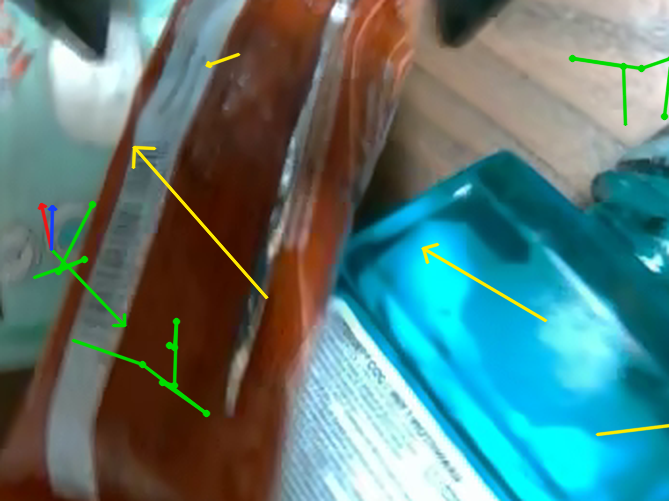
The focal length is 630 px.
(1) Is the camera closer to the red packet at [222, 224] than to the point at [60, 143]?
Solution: yes
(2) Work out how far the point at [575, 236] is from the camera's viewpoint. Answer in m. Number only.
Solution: 0.098
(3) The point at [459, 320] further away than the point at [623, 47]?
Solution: no
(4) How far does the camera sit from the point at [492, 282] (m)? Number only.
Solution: 0.097
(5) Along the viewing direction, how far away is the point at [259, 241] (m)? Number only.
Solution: 0.085
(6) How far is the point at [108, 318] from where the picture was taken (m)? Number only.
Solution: 0.083
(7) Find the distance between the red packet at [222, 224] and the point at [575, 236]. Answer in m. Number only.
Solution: 0.054
